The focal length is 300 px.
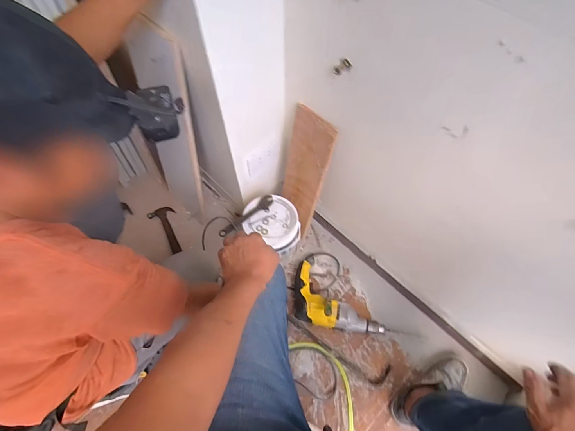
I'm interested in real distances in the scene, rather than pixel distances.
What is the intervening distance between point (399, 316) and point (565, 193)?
1.910 feet

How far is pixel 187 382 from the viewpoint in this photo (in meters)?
0.29

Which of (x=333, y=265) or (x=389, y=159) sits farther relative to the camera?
(x=333, y=265)

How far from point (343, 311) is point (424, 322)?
0.860 feet

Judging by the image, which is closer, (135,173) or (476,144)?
(476,144)

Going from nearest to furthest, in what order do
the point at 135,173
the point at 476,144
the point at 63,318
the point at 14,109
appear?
1. the point at 14,109
2. the point at 63,318
3. the point at 476,144
4. the point at 135,173

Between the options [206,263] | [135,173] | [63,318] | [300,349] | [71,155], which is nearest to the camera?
[71,155]

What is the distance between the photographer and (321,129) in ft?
2.52

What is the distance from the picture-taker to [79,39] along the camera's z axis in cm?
48.6

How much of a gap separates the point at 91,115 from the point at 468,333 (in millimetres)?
994

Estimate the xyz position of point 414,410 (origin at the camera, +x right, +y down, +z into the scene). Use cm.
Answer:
(32.2, 49.8, 76.6)

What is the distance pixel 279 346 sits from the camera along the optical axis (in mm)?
518

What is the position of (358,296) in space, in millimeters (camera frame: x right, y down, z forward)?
(239, 273, 1017)

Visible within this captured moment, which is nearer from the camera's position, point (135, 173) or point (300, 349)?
point (300, 349)

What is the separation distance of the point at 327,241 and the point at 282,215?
0.26 metres

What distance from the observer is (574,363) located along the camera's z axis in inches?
22.83

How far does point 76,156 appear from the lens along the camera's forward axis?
36.8 centimetres

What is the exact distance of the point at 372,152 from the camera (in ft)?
2.87

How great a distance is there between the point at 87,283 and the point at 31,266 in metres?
0.07

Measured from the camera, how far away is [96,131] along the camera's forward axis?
36.2 centimetres

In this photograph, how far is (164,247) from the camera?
3.601 ft

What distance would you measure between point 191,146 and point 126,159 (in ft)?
1.54

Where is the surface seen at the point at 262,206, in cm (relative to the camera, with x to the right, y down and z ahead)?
(-7.8, -2.9, 93.2)
